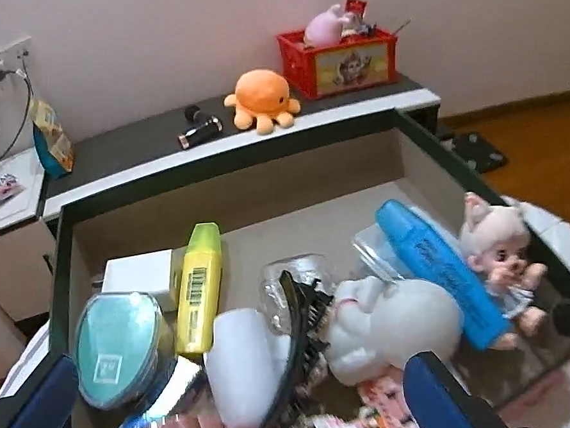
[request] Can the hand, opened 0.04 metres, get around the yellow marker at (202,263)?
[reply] Yes.
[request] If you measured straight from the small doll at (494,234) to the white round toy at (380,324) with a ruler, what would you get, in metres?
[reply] 0.08
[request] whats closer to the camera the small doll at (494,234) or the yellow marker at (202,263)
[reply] small doll
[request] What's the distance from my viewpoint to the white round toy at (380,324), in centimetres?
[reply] 16
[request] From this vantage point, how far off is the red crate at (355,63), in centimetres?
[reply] 105
